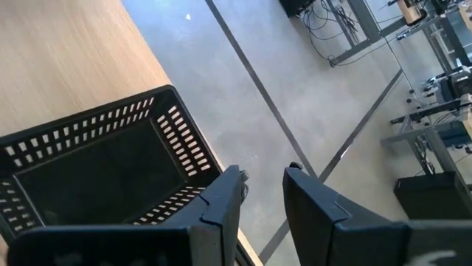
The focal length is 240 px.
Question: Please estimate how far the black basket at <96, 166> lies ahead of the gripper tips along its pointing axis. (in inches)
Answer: Roughly 4.1 inches.

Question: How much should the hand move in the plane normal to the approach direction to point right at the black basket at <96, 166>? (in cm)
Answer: 14.7 centimeters left, then 5.2 centimeters down.

